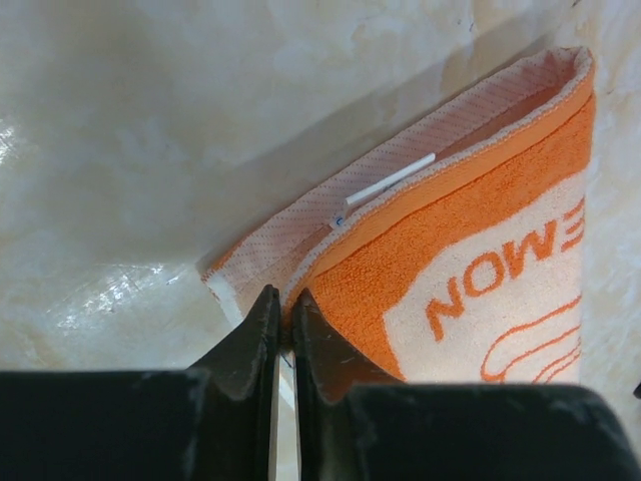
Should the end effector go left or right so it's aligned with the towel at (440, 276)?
Right
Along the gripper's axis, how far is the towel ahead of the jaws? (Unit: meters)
0.032 m
